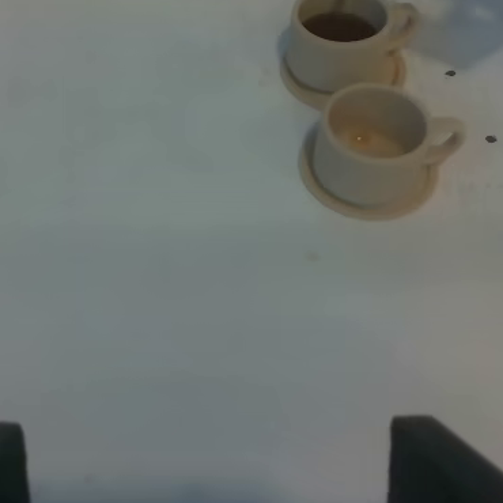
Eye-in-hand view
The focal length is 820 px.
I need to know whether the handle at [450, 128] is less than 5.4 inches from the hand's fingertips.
No
